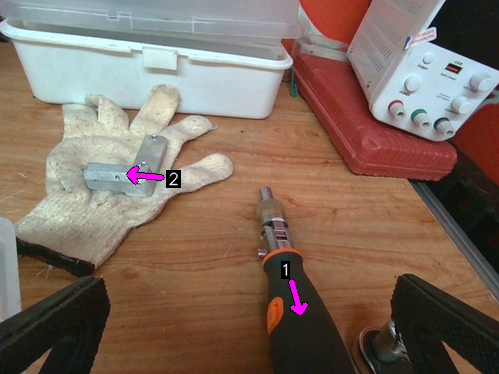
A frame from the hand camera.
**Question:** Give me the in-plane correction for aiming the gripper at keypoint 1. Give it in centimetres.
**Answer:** 2.6 cm right and 5.5 cm down

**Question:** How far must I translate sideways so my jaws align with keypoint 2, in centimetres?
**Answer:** 8.9 cm left

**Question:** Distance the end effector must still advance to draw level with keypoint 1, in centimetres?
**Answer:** 3.8 cm

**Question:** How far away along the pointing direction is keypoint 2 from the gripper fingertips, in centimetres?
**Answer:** 12.6 cm

